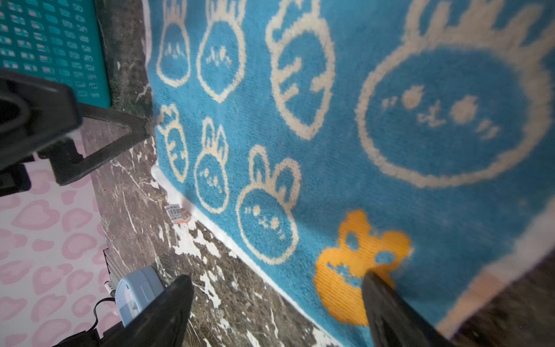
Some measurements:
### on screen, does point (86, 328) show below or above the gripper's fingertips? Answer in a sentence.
In the image, point (86, 328) is below the gripper's fingertips.

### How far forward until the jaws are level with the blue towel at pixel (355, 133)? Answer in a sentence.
Moving straight along its axis, the tool tip reaches the level of the blue towel at pixel (355, 133) after 2 centimetres.

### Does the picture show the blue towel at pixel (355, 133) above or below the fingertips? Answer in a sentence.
The blue towel at pixel (355, 133) appears above the fingertips in the picture.

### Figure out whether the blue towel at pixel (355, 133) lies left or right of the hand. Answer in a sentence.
For alignment with the blue towel at pixel (355, 133), the direction of travel is right.

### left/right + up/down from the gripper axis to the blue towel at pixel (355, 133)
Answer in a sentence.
Aligning the claw with the blue towel at pixel (355, 133) in the tool frame takes 4 centimetres to the right and 6 centimetres up.

